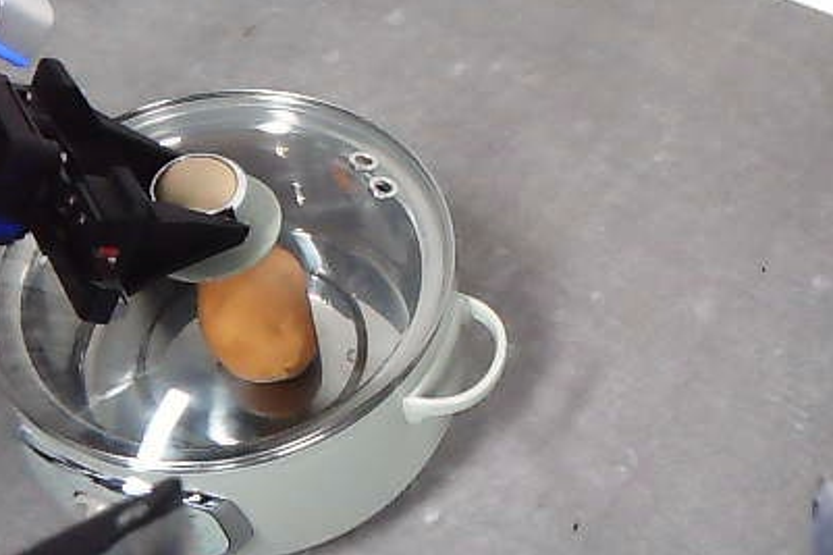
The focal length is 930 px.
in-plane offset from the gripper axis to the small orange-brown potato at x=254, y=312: left: 0.13 meters; down: 0.11 meters
